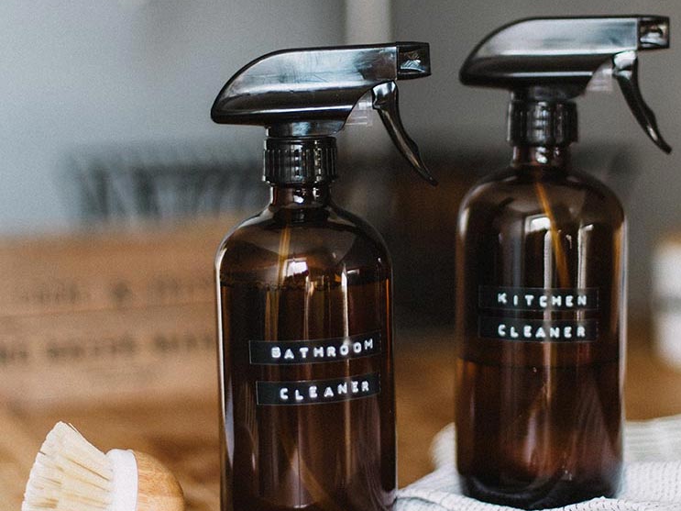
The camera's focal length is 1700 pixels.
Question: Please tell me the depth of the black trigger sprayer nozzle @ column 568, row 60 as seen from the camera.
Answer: 75.3 centimetres

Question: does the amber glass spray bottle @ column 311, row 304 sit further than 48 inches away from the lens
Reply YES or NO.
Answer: NO

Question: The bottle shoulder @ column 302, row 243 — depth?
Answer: 70.5 centimetres

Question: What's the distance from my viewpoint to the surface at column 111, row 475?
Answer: 70.1 centimetres

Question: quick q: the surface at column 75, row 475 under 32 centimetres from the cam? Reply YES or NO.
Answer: NO

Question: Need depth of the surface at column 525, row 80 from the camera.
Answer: 75.8 centimetres

